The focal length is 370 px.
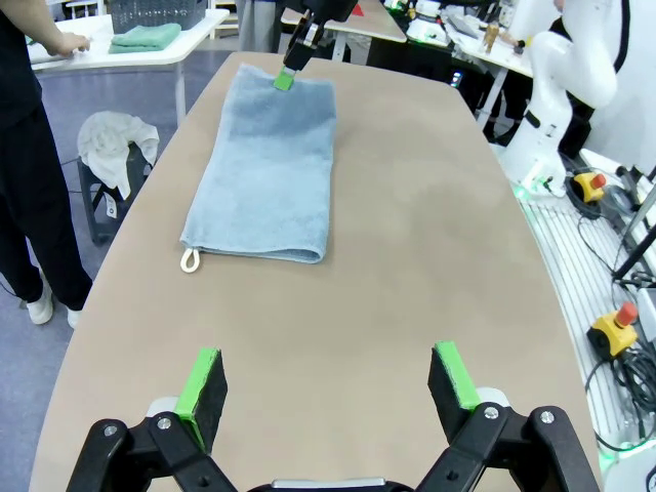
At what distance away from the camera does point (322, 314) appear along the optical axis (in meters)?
0.392

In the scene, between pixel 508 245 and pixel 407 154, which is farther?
pixel 407 154

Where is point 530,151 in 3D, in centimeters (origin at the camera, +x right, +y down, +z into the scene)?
(50.9, -25.5, 80.8)

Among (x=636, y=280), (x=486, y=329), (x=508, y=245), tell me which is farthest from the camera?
(x=636, y=280)

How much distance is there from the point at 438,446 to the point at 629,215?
101.4 centimetres

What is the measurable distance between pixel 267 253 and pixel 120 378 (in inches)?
8.55

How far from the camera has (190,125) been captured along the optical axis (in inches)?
23.35

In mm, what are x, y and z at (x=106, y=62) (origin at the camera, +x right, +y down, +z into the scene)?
(-588, -511, 777)

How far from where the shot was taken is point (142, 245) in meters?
0.412

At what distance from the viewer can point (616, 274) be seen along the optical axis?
0.658 m

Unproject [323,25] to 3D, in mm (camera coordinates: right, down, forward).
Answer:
(-4, -290, 411)

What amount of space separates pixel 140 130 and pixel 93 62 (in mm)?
500

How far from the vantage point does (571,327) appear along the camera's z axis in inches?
24.06

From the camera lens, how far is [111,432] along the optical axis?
3.09 inches

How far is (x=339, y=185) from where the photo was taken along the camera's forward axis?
53.7 centimetres

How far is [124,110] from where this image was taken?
217.5cm

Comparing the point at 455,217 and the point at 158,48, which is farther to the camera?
the point at 158,48

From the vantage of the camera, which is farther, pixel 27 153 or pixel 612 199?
pixel 612 199

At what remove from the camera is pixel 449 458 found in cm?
7.8

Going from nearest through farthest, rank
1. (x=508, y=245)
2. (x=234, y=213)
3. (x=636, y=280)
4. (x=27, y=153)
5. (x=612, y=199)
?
(x=234, y=213)
(x=508, y=245)
(x=27, y=153)
(x=636, y=280)
(x=612, y=199)

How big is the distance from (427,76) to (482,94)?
1.779 feet

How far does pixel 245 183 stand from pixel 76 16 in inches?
153.83

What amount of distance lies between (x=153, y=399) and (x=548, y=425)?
0.323 metres
